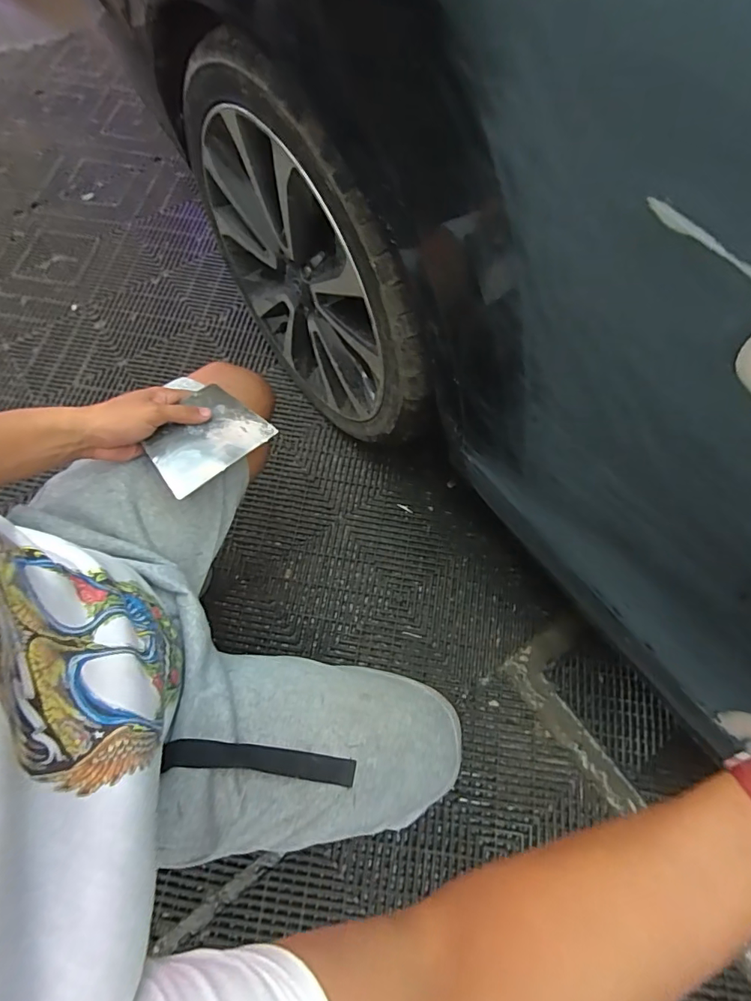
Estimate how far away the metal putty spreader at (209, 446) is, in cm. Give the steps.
Edge pixels: (172, 496), (274, 426)
Physical size ≈ 14.6 cm
Size in the image = √((274 − 172)² + (496 − 426)²) = 124 px
Focal length ≈ 480 px
Distance from the camera = focal length × physical size ÷ size in the image = 480 × 14.6 ÷ 124 = 56.5 cm
